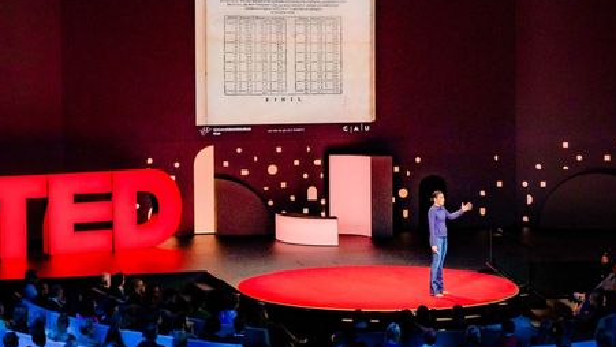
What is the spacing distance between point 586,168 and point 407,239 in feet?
10.2

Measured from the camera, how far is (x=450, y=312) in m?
15.9

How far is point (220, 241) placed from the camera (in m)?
21.3

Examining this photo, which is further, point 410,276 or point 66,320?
point 410,276

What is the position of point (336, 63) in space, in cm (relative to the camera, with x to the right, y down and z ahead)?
(43, -167, 2145)

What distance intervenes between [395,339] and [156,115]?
956cm

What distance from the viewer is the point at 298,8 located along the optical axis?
827 inches

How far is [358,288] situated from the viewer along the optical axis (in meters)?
17.2

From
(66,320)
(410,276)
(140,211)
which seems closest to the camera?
(66,320)

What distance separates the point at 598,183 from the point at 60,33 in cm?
854

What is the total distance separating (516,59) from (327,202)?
3736 millimetres

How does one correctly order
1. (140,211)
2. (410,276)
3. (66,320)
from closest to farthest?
(66,320), (410,276), (140,211)

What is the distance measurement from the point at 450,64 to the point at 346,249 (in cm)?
371

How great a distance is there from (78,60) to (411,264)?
590cm

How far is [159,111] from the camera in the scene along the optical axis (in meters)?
21.2

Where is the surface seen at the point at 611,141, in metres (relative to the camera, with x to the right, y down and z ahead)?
(4.66, -0.49, 21.78)

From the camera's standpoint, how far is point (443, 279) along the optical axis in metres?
17.6

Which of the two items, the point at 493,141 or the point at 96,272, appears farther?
the point at 493,141

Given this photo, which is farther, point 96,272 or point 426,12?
point 426,12

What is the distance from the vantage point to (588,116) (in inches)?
856

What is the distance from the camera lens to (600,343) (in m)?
12.1

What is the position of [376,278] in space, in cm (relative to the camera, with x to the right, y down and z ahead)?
(87, 133, 1792)

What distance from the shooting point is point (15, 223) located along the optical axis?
19.2 metres
